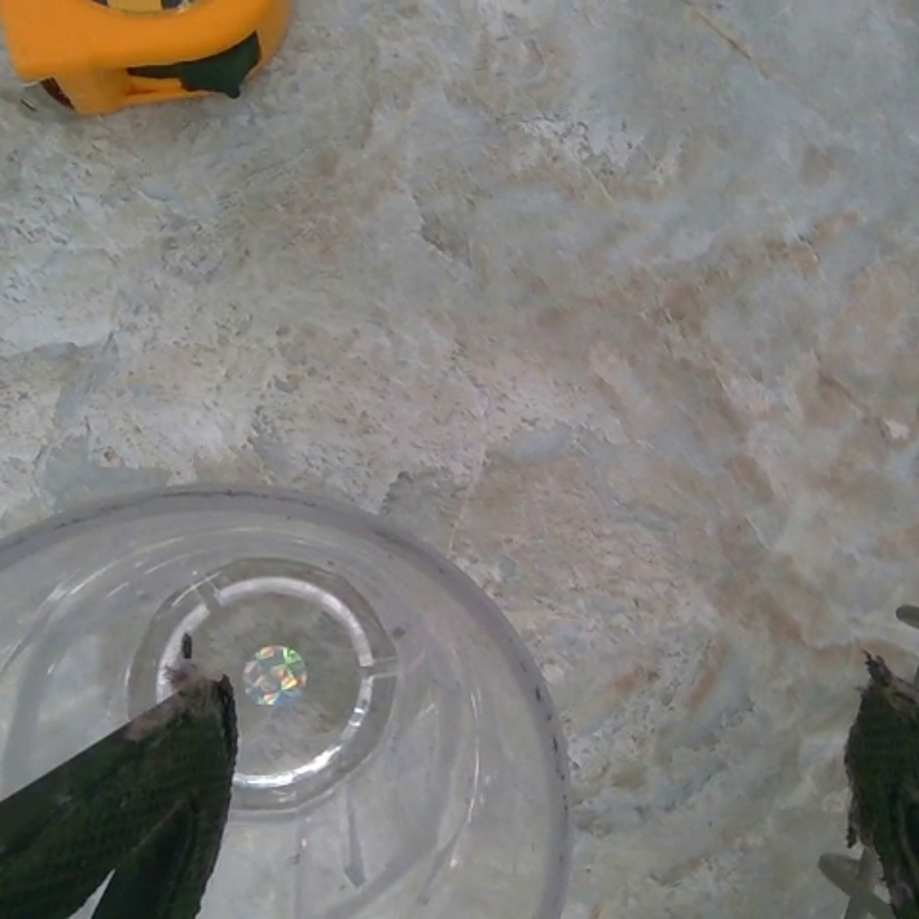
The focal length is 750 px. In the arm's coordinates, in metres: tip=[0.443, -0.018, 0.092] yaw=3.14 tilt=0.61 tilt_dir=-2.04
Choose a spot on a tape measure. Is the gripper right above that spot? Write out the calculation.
Tape measure: at (100, 56)
Where the gripper would land: (544, 721)
Gap right in the picture ≈ -0.069 m
Gap up in the picture ≈ 0.117 m
Picture right, in the arm's axes = (cos(yaw), sin(yaw)) = (cos(3.14), sin(3.14)) = (-1.000, 0.002)
Picture up, in the arm's axes = (-sin(yaw), cos(yaw)) = (-0.002, -1.000)
Move = gap right × picture right + gap up × picture up = -0.069 × (-1.000, 0.002) + 0.117 × (-0.002, -1.000) = (0.069, -0.117) m
New position = tip + move = (0.443, -0.018) + (0.069, -0.117) = (0.512, -0.135) m
Distance to move = √(0.069² + (-0.117)²) = 0.136 m
Lined up (within 0.02 m)? 0.136 ≥ 0.02, so no
